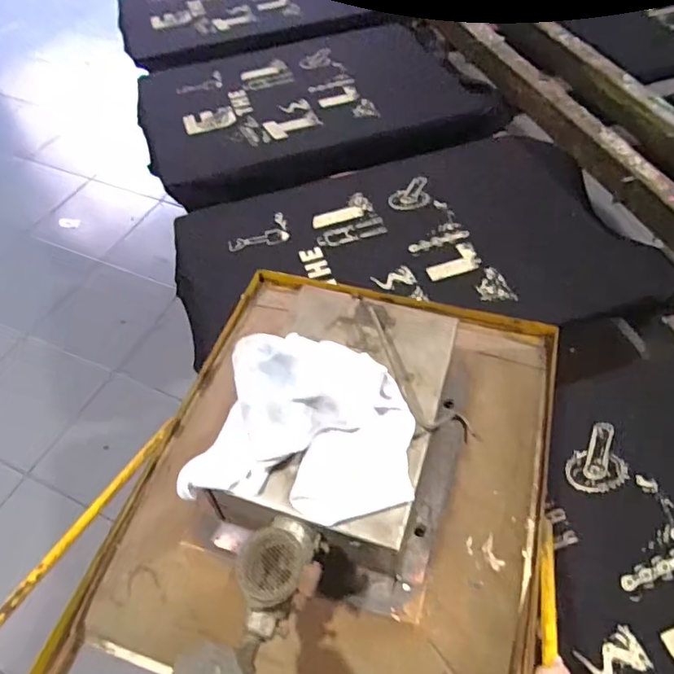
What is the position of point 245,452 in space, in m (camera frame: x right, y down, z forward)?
(-0.065, 0.082, 0.379)

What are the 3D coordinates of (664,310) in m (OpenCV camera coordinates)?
(0.467, -0.038, 0.762)

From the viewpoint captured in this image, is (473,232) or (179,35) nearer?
(473,232)

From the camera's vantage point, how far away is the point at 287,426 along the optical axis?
0.37 meters

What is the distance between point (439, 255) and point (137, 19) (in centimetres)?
95.7

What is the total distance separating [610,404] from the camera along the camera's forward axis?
0.80m

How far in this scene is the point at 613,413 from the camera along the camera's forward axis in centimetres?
80.0

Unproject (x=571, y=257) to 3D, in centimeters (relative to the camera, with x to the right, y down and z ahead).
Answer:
(36.4, -12.3, 82.9)

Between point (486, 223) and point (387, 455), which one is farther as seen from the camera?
point (486, 223)

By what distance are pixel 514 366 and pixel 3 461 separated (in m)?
1.47

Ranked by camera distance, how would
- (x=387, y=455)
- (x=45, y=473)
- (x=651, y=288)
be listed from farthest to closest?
(x=45, y=473) → (x=651, y=288) → (x=387, y=455)

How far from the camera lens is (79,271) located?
74.82 inches

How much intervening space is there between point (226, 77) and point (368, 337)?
0.83 meters

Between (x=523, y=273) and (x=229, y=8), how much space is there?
0.94 metres

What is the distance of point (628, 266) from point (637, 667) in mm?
538

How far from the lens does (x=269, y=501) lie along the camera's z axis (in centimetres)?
36.9

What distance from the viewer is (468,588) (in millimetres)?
422

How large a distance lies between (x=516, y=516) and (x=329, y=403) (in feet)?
0.75

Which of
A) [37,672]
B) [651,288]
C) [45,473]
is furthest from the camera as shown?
[45,473]

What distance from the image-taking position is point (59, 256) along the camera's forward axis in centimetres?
195.1

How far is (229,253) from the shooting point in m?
0.77

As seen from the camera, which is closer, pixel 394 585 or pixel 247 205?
pixel 394 585

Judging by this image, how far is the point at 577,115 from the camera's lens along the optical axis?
2.907 feet
